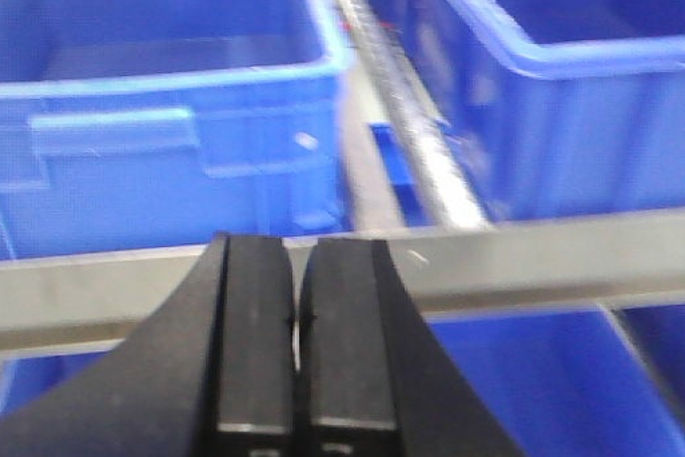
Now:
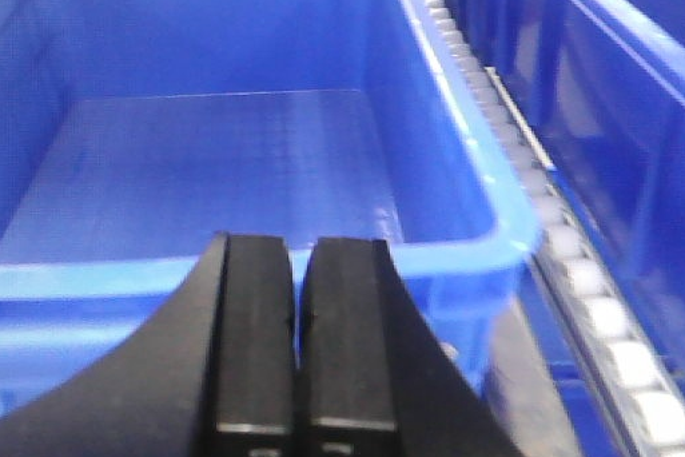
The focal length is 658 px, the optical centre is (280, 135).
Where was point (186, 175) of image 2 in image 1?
hidden
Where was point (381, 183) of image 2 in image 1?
hidden
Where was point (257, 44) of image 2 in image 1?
[199, 0]
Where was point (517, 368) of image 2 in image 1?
[370, 183]
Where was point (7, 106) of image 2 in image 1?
[13, 39]
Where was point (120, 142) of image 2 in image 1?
[96, 73]
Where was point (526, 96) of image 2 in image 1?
[402, 34]
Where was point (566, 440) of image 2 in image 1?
[394, 214]
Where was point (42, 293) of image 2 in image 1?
[76, 92]
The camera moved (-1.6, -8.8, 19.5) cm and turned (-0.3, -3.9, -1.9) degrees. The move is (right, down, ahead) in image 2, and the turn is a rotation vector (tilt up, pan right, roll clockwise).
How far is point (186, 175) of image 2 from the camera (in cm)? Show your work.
In image 1: hidden, so can't triangulate
Depth ≈ 54.3 cm
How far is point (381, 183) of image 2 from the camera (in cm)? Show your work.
In image 1: hidden, so can't triangulate
Depth ≈ 52.2 cm
